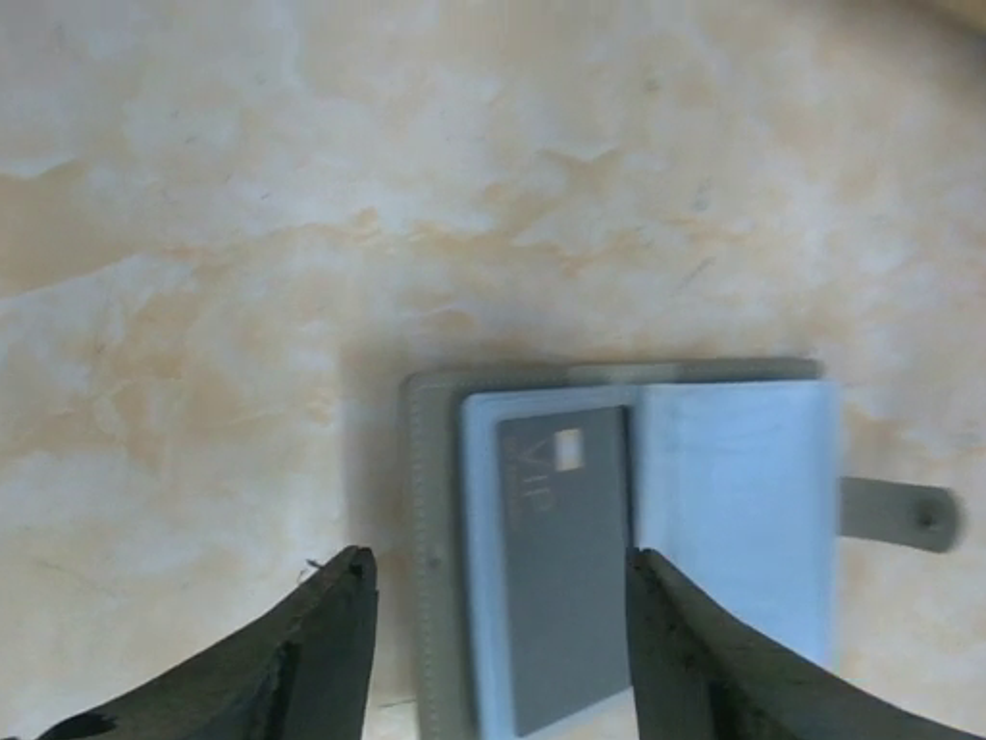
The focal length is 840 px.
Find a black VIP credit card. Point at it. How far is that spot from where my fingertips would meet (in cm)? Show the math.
Where the fingertips would meet: pixel (499, 571), depth ~ 14.9 cm
Black VIP credit card: pixel (561, 451), depth ~ 22.6 cm
Ahead = object depth - fingertip depth = 22.6 - 14.9 = 7.7 cm
Right of the fingertips ~ 1.7 cm
Down from the fingertips ~ -2.2 cm
Total distance = sqrt(ahead**2 + right**2 + down**2) = sqrt(7.7**2 + 1.7**2 + (-2.2)**2) = 8.2 cm
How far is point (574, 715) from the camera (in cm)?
23.5
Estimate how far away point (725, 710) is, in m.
0.083
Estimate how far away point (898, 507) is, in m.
0.272
